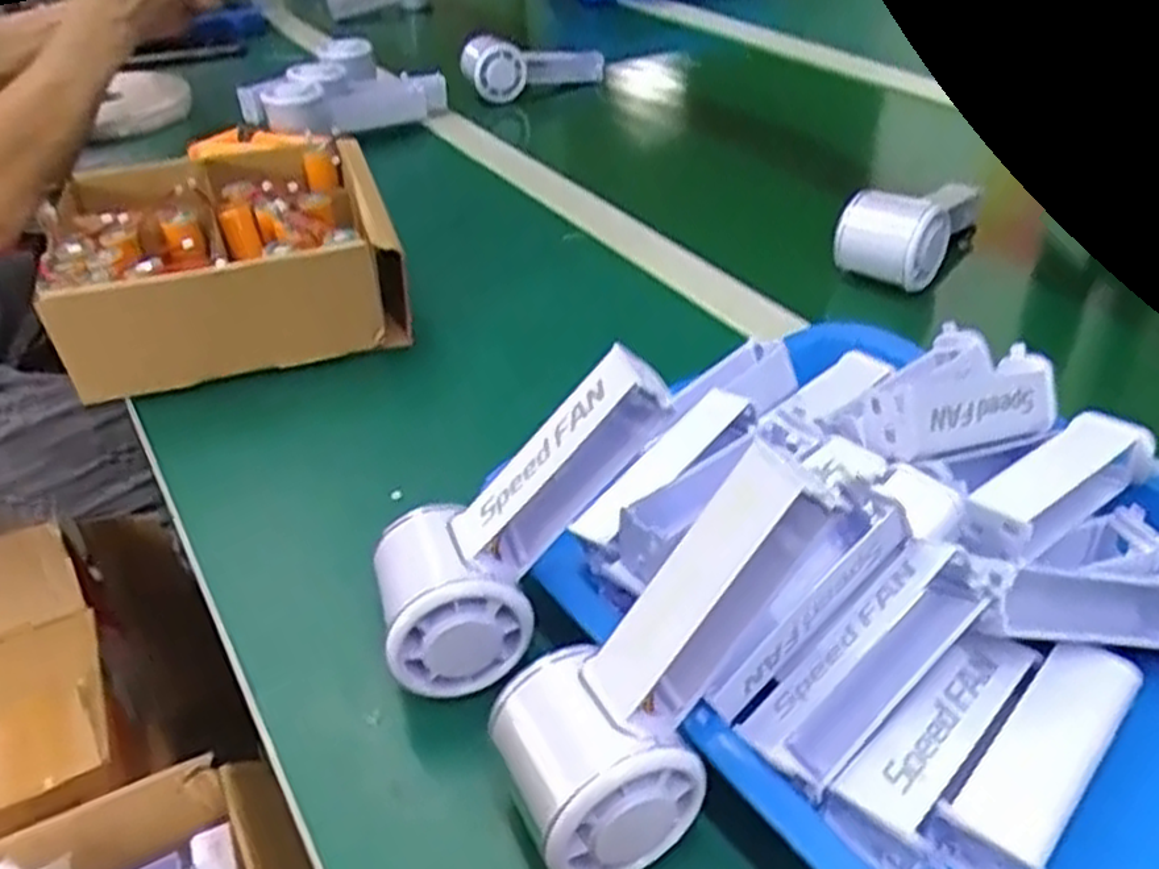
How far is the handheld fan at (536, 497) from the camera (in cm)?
38.4
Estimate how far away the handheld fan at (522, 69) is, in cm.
108.1
